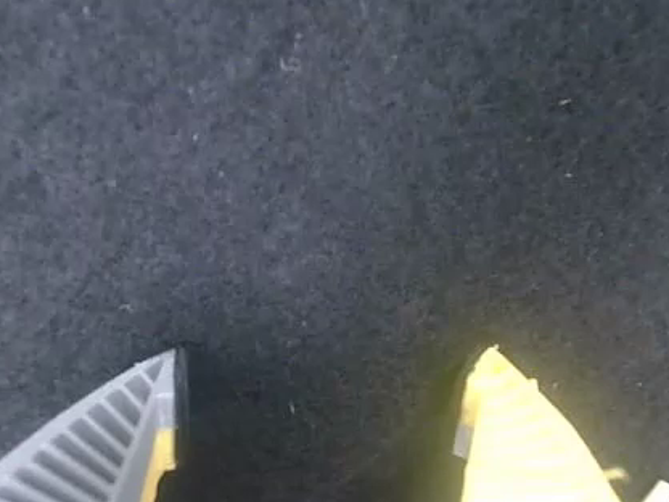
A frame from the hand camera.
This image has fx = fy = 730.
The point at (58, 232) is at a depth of 0.114 m.
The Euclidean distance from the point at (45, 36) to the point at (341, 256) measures 0.060 m.
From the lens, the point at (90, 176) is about 0.114 m away.
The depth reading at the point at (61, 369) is 0.120 m.
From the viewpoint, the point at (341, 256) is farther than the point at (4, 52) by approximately 0.022 m.
